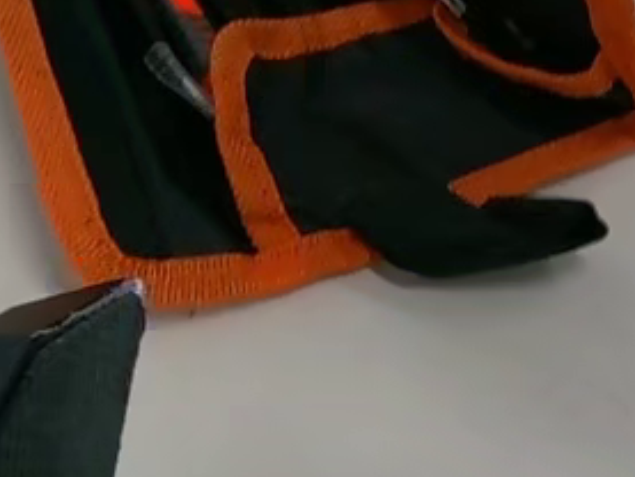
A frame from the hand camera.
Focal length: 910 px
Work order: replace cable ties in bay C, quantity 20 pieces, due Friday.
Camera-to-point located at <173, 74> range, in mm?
208 millimeters
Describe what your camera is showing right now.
A black fabric item with orange edging and pockets lies on a pale surface, with a dark gripper finger at the lower left.
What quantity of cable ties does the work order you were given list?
20 pieces
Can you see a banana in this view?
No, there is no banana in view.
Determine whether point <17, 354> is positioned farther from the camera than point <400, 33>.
no
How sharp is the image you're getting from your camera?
It is somewhat soft and blurry, with little fine detail.
